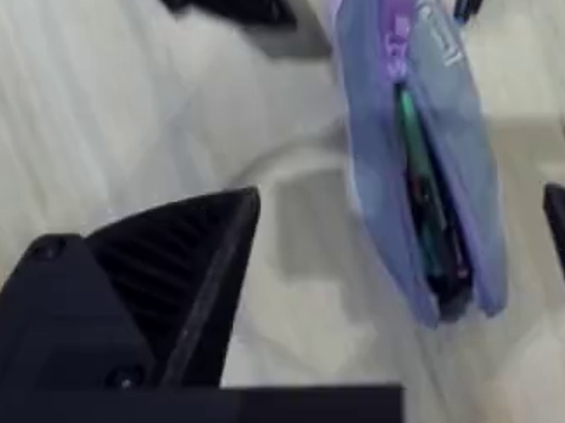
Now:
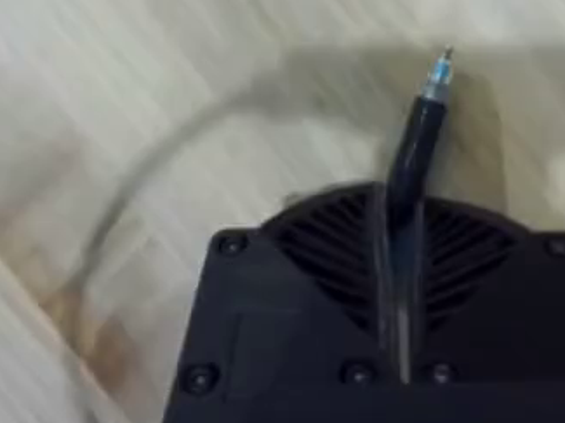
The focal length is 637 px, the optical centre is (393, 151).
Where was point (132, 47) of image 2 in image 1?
out of view
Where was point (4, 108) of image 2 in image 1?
out of view
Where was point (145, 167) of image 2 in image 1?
out of view
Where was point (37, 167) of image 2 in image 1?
out of view
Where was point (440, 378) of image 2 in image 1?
on the gripper
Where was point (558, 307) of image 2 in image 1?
on the gripper
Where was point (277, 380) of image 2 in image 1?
on the gripper
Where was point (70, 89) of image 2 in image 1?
out of view
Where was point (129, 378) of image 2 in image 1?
out of view
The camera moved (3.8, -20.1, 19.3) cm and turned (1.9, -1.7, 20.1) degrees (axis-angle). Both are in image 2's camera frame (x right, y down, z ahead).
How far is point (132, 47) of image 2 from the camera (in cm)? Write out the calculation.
In image 1: out of view, so can't triangulate
Estimated depth ≈ 21.0 cm
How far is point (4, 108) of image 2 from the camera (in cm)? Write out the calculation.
In image 1: out of view, so can't triangulate
Estimated depth ≈ 21.1 cm
